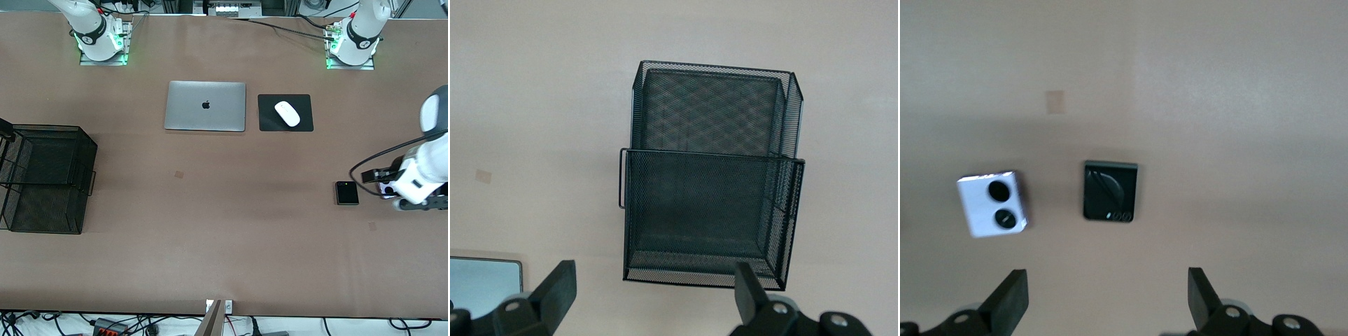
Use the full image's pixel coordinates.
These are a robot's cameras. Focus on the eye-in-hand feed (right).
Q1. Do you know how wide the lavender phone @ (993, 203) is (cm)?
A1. 8.0 cm

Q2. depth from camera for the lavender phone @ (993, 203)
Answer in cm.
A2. 36.7 cm

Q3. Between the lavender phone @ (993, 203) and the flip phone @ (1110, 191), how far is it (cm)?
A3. 16.1 cm

